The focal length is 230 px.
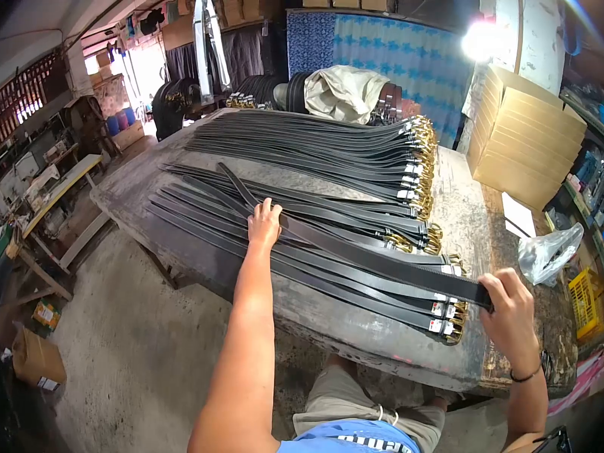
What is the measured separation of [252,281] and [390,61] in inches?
98.04

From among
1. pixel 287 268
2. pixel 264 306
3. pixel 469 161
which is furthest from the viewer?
pixel 469 161

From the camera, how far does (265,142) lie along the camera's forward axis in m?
1.06

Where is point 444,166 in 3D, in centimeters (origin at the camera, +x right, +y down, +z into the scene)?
(73.4, -30.7, 99.8)

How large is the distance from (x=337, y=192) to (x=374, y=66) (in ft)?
5.93

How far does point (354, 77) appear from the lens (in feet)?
3.87

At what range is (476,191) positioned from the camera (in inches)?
34.52

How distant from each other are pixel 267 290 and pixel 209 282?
0.26m

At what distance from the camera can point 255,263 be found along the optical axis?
0.46 m

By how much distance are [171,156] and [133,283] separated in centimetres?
104.0

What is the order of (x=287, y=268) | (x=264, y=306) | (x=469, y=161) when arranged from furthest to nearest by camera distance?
(x=469, y=161) > (x=287, y=268) > (x=264, y=306)

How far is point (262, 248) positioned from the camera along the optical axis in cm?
51.5

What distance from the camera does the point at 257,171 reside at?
3.132 ft

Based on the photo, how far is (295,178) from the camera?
3.021 ft

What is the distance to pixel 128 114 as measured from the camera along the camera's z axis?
311.4 cm

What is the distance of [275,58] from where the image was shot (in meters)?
2.26

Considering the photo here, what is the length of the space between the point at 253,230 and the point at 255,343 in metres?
0.32

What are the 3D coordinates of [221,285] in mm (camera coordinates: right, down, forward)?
(-219, 162, 592)

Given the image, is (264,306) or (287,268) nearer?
(264,306)

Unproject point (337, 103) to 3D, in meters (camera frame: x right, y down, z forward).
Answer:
(0.229, -0.768, 1.289)

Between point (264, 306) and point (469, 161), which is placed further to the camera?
point (469, 161)

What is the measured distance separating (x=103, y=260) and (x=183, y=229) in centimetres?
152.5
